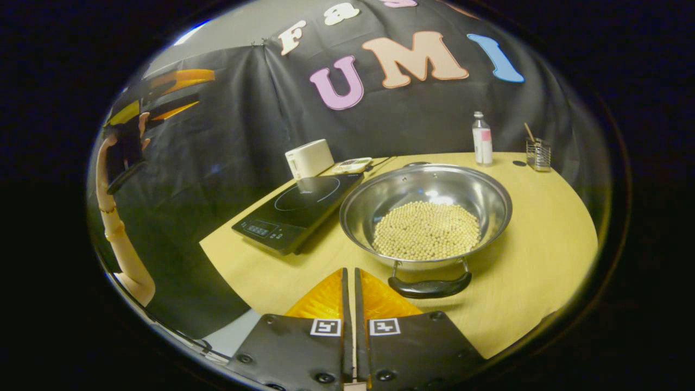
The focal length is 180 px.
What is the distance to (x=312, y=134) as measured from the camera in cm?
90.7

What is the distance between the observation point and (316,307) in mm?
82

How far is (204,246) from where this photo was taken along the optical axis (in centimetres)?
45.0

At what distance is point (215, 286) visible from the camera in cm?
72.9

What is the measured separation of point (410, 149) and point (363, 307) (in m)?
0.737

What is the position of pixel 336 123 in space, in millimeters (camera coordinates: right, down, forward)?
(-60, -437, 792)

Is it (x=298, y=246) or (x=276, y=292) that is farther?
(x=298, y=246)

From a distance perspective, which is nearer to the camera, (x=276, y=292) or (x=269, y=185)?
(x=276, y=292)

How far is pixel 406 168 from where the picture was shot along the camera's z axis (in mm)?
352

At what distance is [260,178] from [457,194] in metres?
0.952

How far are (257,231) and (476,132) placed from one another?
0.657 metres

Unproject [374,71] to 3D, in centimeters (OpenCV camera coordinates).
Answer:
(11.0, -61.4, 53.8)

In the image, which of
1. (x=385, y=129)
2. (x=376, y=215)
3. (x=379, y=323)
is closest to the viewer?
(x=379, y=323)

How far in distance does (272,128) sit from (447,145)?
0.940m

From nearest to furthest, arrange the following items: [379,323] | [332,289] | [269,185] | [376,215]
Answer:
[379,323] → [332,289] → [376,215] → [269,185]

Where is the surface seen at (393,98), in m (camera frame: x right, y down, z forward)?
(0.186, -0.478, 0.586)

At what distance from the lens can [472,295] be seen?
0.455 ft

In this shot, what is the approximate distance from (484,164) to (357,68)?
67.2 cm

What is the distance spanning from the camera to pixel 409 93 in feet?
1.781

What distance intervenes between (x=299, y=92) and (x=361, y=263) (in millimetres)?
991

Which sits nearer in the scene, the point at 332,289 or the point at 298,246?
the point at 332,289

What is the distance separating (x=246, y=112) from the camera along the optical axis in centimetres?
73.5

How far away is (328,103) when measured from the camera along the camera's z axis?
744mm
